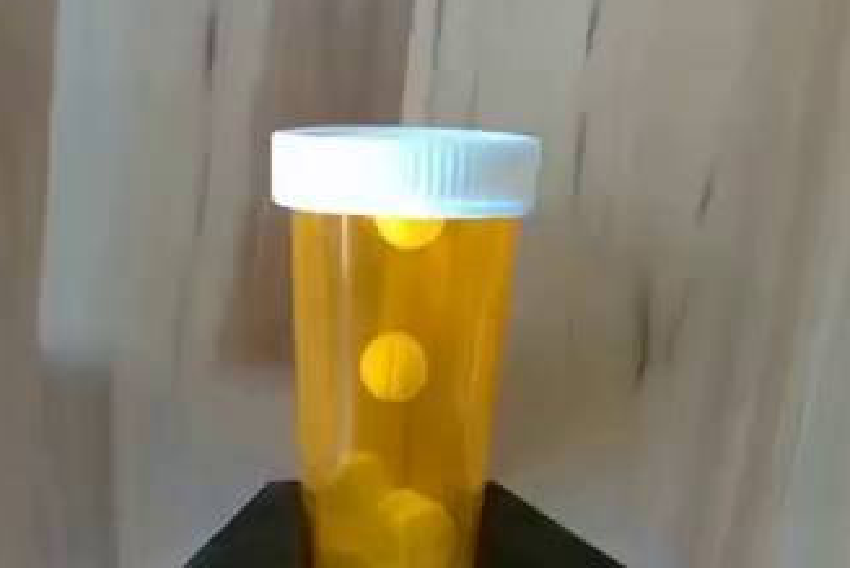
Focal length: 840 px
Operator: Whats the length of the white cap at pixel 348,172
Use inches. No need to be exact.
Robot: 1 inch
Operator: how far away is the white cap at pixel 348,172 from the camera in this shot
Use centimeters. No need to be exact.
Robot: 8 centimeters
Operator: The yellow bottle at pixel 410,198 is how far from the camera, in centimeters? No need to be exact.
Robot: 8 centimeters
